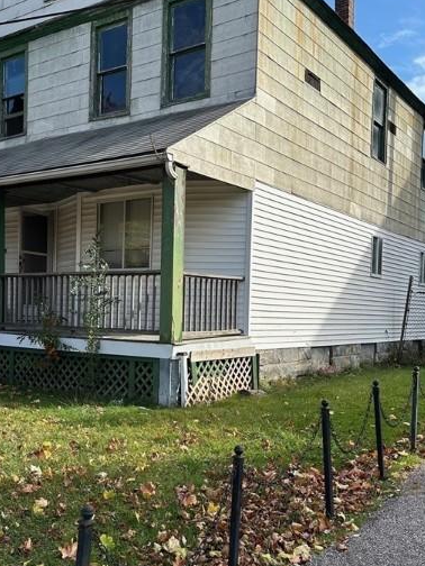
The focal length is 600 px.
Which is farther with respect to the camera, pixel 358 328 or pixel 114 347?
pixel 358 328

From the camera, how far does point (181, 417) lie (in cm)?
777

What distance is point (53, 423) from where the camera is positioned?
711 cm

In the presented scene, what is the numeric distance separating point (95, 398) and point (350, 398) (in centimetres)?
401

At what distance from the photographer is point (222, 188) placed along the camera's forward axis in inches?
417

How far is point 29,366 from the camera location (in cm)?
1020

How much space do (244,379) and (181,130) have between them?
4.21m

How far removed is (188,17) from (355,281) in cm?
688

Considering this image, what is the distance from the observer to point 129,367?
9.13 metres

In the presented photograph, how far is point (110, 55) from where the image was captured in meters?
12.7

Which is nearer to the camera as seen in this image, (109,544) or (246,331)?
(109,544)

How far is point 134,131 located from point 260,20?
9.32 feet

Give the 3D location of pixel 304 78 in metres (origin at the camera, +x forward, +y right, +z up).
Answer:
(12.05, 1.79, 3.98)

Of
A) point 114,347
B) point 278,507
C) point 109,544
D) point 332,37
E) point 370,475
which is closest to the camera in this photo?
point 109,544

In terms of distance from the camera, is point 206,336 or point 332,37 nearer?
point 206,336

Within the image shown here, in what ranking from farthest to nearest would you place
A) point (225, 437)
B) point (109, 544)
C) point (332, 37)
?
point (332, 37) → point (225, 437) → point (109, 544)

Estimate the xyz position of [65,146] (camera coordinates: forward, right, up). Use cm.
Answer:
(1161, -280, 259)

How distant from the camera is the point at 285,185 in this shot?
37.7 feet

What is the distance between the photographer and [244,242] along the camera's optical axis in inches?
413

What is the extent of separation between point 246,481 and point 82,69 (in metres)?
10.5

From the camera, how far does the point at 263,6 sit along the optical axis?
10.7 m

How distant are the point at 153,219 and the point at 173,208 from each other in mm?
3123

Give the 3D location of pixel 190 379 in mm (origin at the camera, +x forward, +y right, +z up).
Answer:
(8861, -328, -1444)
